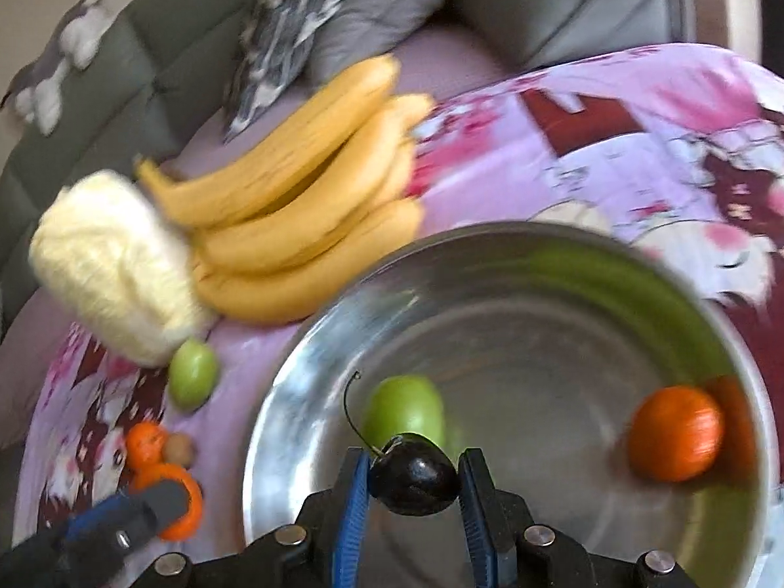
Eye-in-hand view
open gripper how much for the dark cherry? 27 mm
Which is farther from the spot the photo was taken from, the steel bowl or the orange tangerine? the steel bowl
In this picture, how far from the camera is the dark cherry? 111 mm
